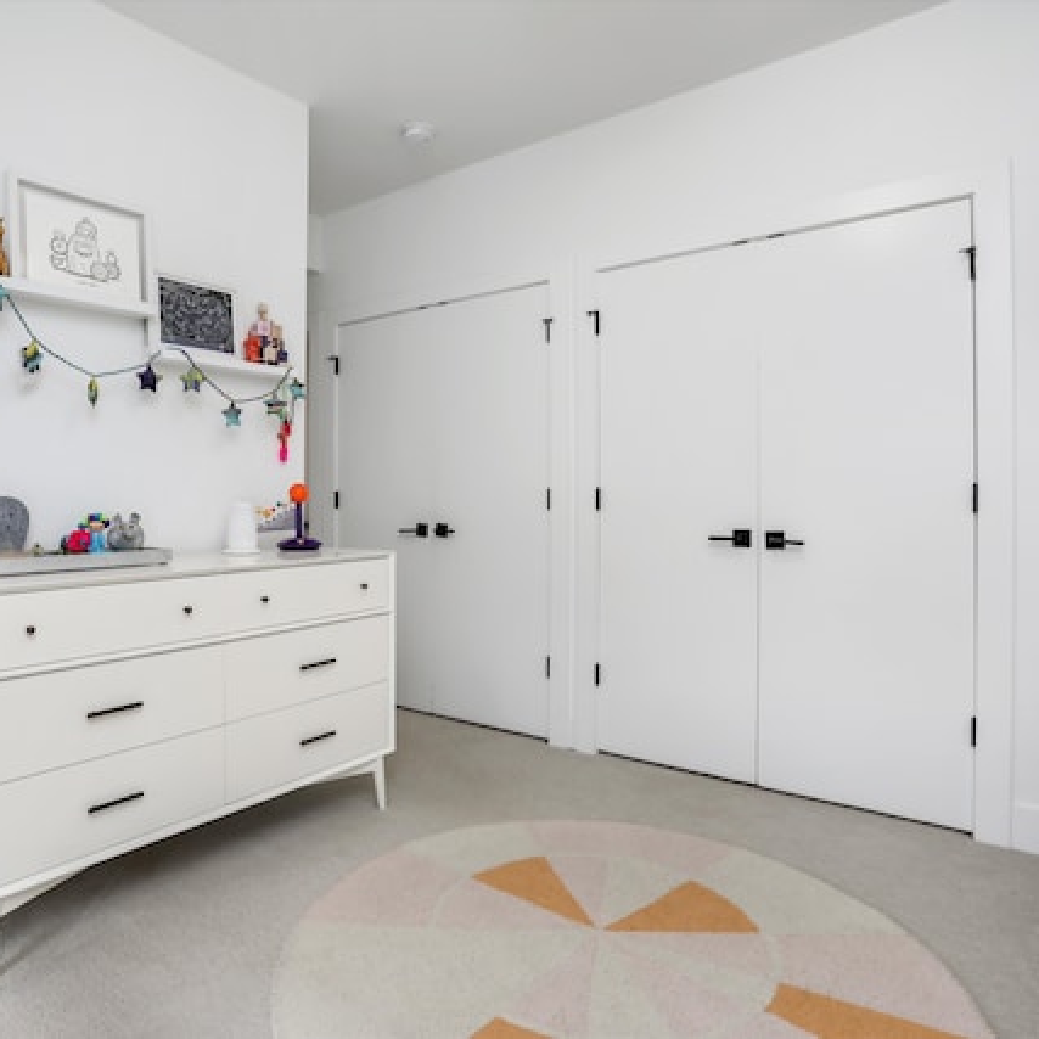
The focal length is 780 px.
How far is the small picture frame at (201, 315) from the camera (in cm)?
255.7
